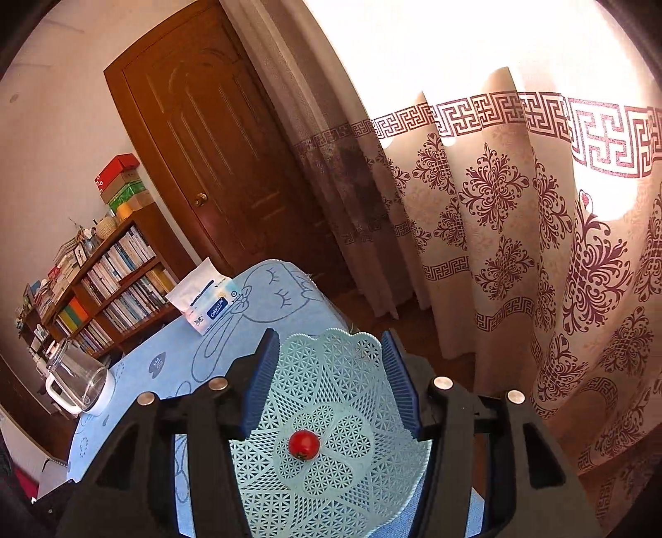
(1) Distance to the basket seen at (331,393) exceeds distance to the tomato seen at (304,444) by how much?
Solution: About 6.3 cm.
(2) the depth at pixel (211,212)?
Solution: Maybe 127.4 cm.
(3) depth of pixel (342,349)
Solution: Looks like 24.8 cm.
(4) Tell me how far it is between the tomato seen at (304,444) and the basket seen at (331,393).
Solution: Approximately 7.1 cm.
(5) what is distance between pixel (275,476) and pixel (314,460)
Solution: About 4.7 cm, straight-line.
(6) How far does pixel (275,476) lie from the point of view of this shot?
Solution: 18.7 cm, roughly.
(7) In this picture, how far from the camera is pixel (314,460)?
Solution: Somewhere near 18.9 cm.
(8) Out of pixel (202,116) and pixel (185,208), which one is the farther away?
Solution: Pixel (185,208) is deeper.
